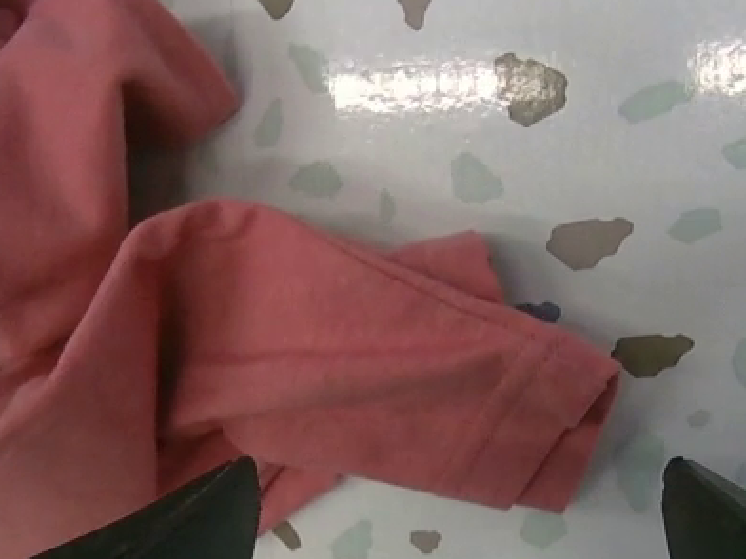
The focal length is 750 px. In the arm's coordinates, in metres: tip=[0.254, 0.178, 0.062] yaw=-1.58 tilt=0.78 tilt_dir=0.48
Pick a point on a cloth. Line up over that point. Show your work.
Cloth: at (14, 103)
Spot straight below the gripper: (516, 441)
Offset right in the image: about -0.114 m
Offset up in the image: about 0.078 m
Image right, in the arm's axes = (cos(yaw), sin(yaw)) = (cos(-1.58), sin(-1.58)) = (-0.009, -1.000)
Image up, in the arm's axes = (-sin(yaw), cos(yaw)) = (1.000, -0.009)
Move = offset right * image right + offset up * image up = -0.114 * (-0.009, -1.000) + 0.078 * (1.000, -0.009) = (0.079, 0.113) m
Target = tip + move = (0.254, 0.178) + (0.079, 0.113) = (0.333, 0.291) m
Length of the move = sqrt(0.079^2 + 0.113^2) = 0.138 m
Lined up before the move (within 0.02 m)? 0.138 >= 0.02, so no
